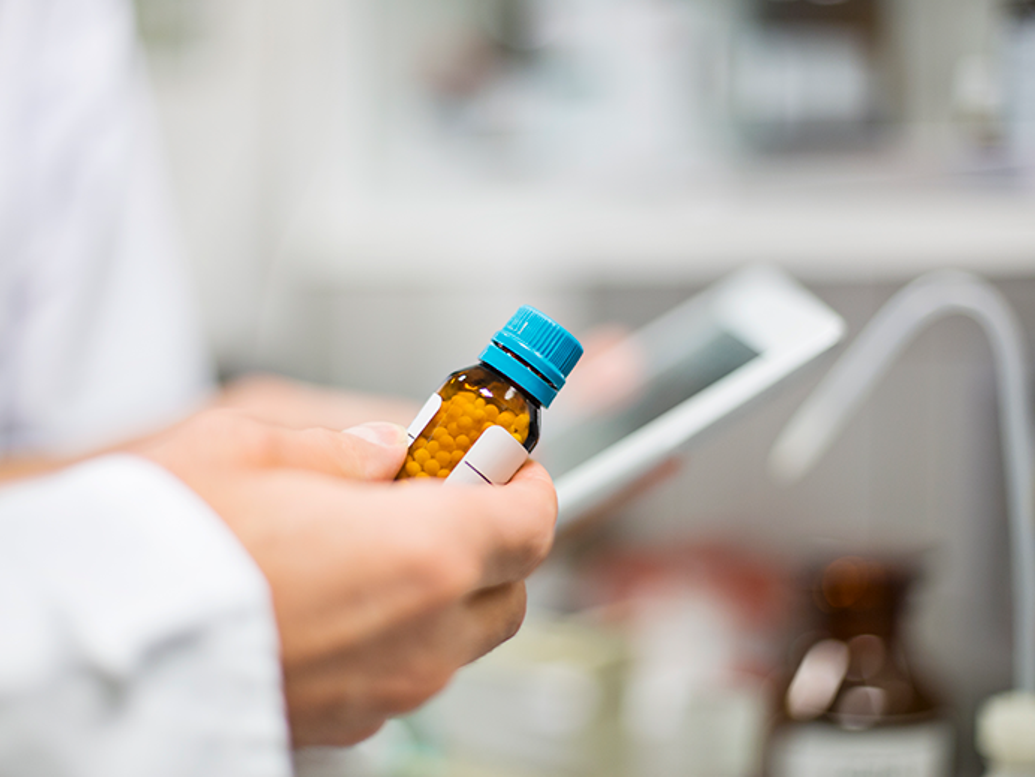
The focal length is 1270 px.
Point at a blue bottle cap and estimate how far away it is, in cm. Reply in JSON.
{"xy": [534, 354], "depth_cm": 37.5}
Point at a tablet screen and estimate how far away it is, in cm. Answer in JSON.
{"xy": [649, 398], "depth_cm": 59.5}
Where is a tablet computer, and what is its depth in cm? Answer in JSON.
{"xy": [682, 384], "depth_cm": 57.1}
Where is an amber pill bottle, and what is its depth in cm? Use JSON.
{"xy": [492, 404], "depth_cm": 38.2}
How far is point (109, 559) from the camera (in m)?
0.371
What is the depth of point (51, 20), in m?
0.816
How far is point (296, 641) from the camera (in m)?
0.377
